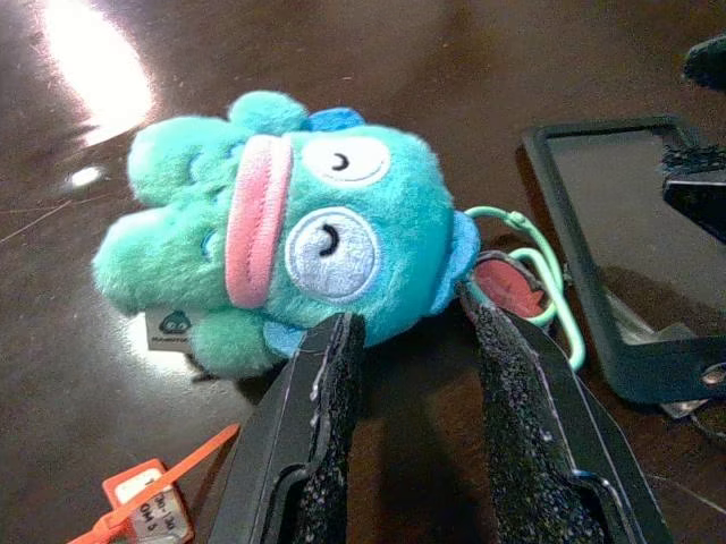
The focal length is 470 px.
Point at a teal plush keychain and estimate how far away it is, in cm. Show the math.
Pixel: (289, 232)
Edges: (92, 275), (445, 185)
Size in the image = √((445 - 92)² + (275 - 185)²) = 364 px
Physical size ≈ 9.1 cm
Distance from the camera = focal length · physical size / size in the image = 470 · 9.1 / 364 = 11.8 cm
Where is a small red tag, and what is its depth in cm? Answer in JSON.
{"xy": [507, 287], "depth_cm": 14.7}
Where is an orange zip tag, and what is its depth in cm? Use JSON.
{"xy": [153, 503], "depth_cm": 11.4}
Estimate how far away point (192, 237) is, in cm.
11.1
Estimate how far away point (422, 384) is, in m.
0.136
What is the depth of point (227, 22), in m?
0.220
